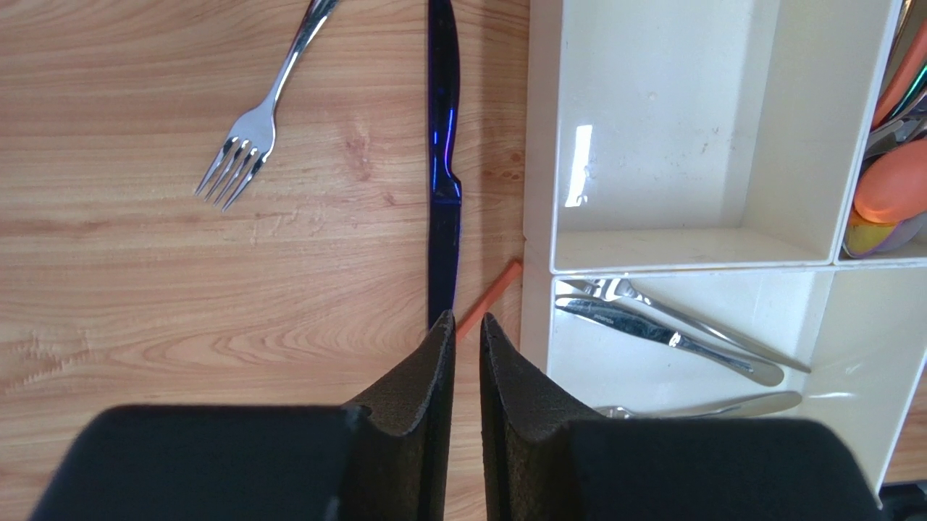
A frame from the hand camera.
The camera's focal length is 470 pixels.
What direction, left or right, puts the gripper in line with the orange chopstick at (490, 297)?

That's right.

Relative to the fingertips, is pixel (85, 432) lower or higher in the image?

In the image, pixel (85, 432) appears lower than the fingertips.

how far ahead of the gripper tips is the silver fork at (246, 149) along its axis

The silver fork at (246, 149) is 13.5 cm ahead.

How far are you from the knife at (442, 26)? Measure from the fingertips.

My estimate: 18.0 cm.

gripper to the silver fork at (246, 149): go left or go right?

Easy: left.

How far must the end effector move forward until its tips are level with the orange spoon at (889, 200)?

9.5 cm along the approach axis.

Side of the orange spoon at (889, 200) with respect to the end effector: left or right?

The orange spoon at (889, 200)? right.

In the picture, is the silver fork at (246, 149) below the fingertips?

No.

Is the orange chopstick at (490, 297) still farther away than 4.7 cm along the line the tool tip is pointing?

Yes.

